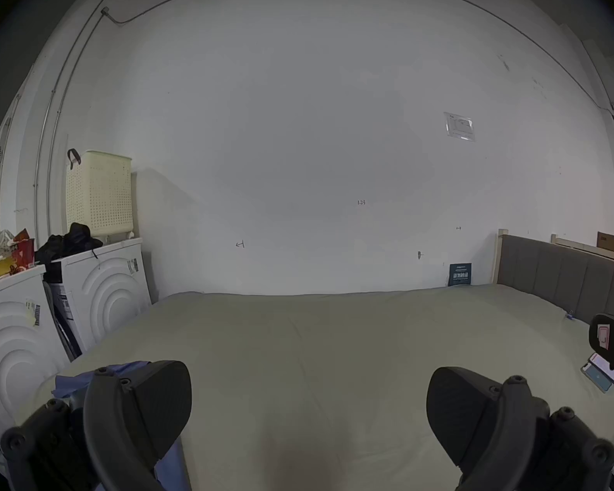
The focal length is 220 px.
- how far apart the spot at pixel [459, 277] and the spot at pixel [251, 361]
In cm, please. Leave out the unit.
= 124.6
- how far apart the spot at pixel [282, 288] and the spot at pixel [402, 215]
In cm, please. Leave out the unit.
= 75.6
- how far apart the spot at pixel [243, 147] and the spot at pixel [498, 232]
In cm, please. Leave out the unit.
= 160.8
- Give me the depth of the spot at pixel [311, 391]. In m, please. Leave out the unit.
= 0.427
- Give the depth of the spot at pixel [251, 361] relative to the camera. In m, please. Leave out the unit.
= 0.545
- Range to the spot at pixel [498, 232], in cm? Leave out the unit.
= 105.6
